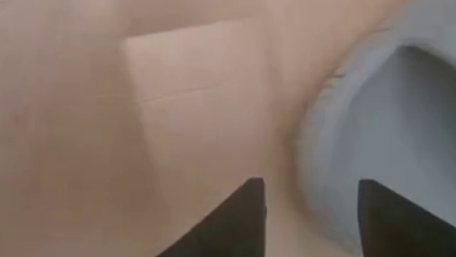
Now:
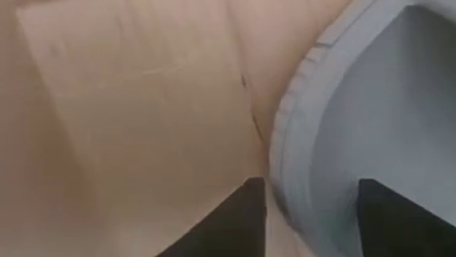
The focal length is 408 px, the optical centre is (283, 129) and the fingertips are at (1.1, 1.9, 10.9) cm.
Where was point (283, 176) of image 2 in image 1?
[308, 175]
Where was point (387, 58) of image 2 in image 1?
[384, 88]
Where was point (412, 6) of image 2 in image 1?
[404, 46]
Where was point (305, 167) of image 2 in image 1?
[322, 169]
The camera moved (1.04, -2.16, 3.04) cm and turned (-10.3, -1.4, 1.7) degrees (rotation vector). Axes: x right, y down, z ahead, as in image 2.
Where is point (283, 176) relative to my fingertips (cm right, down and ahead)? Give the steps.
Match in image 1: (308, 175)
Lens distortion: small
With the camera's turn undone = (308, 175) rotated by (10.3, 1.4, -1.7) degrees = (318, 101)
Parallax in y = 101 - 176 = -75 px
Pixels from centre = 101 - 129 = -28 px
Depth = (focal length * move down - pixels from centre * move ahead) / parallax = (408 * (-2.16) - (-28) * 3.04) / (-75) = (-881.28 - (-85.12)) / (-75) = -796.16 / (-75) = 10.6 cm
Right of the camera = (x - centre x) * depth / focal length = (283 - 283) * 10.6 / 408 = 0.0 cm
Down from the camera = (y - centre y) * depth / focal length = (176 - 129) * 10.6 / 408 = 1.2 cm
From the fingertips = (right, down, depth) - fingertips = (0.0, 1.2, 10.6) - (1.1, 1.9, 10.9) = (-1.1, -0.7, -0.3) cm
Between the fingers? yes
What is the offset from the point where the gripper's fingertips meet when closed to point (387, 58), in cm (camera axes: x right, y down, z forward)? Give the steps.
Match in image 1: (384, 88)
Lens distortion: small
With the camera's turn undone = (384, 88) rotated by (10.3, 1.4, -1.7) degrees = (396, 8)
Parallax in y = 8 - 58 = -50 px
Pixels from centre = 8 - 129 = -121 px
Depth = (focal length * move down - pixels from centre * move ahead) / parallax = (408 * (-2.16) - (-121) * 3.04) / (-50) = (-881.28 - (-367.84)) / (-50) = -513.44 / (-50) = 10.3 cm
Right of the camera = (x - centre x) * depth / focal length = (387 - 283) * 10.3 / 408 = 2.6 cm
Down from the camera = (y - centre y) * depth / focal length = (58 - 129) * 10.3 / 408 = -1.8 cm
From the fingertips = (right, down, depth) - fingertips = (2.6, -1.8, 10.3) - (1.1, 1.9, 10.9) = (1.5, -3.7, -0.6) cm
Between the fingers? no
